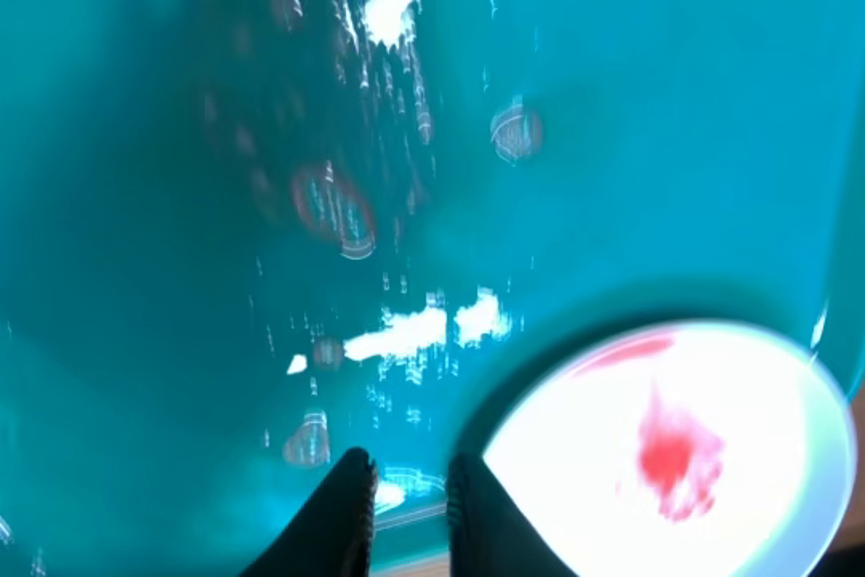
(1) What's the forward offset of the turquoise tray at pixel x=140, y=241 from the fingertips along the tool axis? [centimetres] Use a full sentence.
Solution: To be level with the turquoise tray at pixel x=140, y=241, the gripper must still advance 9.7 centimetres.
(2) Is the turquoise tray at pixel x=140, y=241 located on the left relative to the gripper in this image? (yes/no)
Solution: yes
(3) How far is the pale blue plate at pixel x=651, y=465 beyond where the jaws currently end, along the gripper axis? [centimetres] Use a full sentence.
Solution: In the gripper's forward direction, the gap from the tips to the pale blue plate at pixel x=651, y=465 measures 12.2 centimetres.
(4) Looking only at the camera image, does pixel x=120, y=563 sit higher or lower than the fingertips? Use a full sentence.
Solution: In the camera image, pixel x=120, y=563 appears lower than the fingertips.
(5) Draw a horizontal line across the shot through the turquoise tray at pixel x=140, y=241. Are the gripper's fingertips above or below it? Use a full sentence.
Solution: The gripper's fingertips appear below the turquoise tray at pixel x=140, y=241 in the shot.
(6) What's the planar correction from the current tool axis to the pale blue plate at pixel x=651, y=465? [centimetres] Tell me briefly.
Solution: It's 11.9 centimetres to the right and 11.9 centimetres down.
